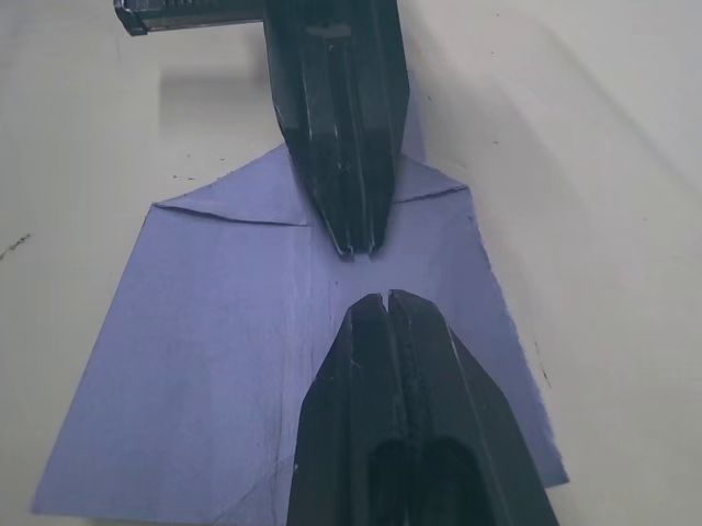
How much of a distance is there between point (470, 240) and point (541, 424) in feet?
0.154

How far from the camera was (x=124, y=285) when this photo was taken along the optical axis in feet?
0.331

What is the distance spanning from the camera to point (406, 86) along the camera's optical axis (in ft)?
0.354

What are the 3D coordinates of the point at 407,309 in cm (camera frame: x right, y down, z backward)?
(1.1, 0.9, -7.9)

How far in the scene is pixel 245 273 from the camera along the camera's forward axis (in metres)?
0.106

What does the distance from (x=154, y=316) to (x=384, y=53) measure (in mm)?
84

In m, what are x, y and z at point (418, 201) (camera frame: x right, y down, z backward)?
(0.019, -0.017, -0.123)

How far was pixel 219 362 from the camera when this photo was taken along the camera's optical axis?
92 millimetres

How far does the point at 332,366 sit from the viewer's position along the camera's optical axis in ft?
0.230

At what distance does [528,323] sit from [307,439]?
6.5cm

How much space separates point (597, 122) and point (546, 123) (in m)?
0.020

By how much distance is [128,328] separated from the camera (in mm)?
94

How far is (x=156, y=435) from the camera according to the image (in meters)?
0.081

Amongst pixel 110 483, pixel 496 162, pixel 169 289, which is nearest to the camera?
pixel 110 483

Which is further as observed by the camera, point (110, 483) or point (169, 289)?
point (169, 289)

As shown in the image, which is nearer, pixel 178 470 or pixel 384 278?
pixel 178 470

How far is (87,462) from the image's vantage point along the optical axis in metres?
0.077

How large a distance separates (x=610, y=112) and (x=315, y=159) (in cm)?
12.4

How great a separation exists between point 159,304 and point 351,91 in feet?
0.223

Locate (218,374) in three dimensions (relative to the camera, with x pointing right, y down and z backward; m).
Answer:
(-0.028, 0.024, -0.091)

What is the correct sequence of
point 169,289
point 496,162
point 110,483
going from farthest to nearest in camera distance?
point 496,162 → point 169,289 → point 110,483

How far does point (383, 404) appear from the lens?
6.2 cm

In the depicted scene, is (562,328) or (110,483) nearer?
(110,483)
